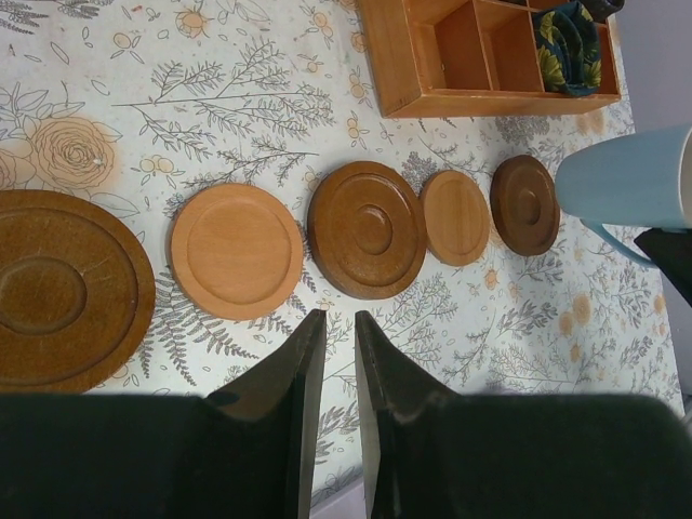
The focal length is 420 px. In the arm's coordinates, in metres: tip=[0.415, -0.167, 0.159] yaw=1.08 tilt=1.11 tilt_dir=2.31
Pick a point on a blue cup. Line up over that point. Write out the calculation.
Blue cup: at (630, 178)
Where the gripper would land: (216, 318)
Gap right in the image ≈ 0.285 m
Gap up in the image ≈ 0.112 m
Image right, in the arm's axes = (cos(yaw), sin(yaw)) = (cos(1.08), sin(1.08)) = (0.471, 0.882)
Image up, in the arm's axes = (-sin(yaw), cos(yaw)) = (-0.882, 0.471)
Move = gap right × image right + gap up × image up = 0.285 × (0.471, 0.882) + 0.112 × (-0.882, 0.471) = (0.035, 0.304) m
New position = tip + move = (0.415, -0.167) + (0.035, 0.304) = (0.450, 0.137) m
Distance to move = √(0.035² + 0.304²) = 0.306 m
Already lined up (within 0.02 m)? 0.306 ≥ 0.02, so no
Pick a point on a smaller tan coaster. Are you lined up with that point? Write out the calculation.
Smaller tan coaster: at (455, 208)
Where the gripper would land: (216, 318)
Gap right in the image ≈ 0.215 m
Gap up in the image ≈ 0.102 m
Image right, in the arm's axes = (cos(yaw), sin(yaw)) = (cos(1.08), sin(1.08)) = (0.471, 0.882)
Image up, in the arm's axes = (-sin(yaw), cos(yaw)) = (-0.882, 0.471)
Move = gap right × image right + gap up × image up = 0.215 × (0.471, 0.882) + 0.102 × (-0.882, 0.471) = (0.011, 0.238) m
New position = tip + move = (0.415, -0.167) + (0.011, 0.238) = (0.426, 0.071) m
Distance to move = √(0.011² + 0.238²) = 0.238 m
Lined up (within 0.02 m)? 0.238 ≥ 0.02, so no
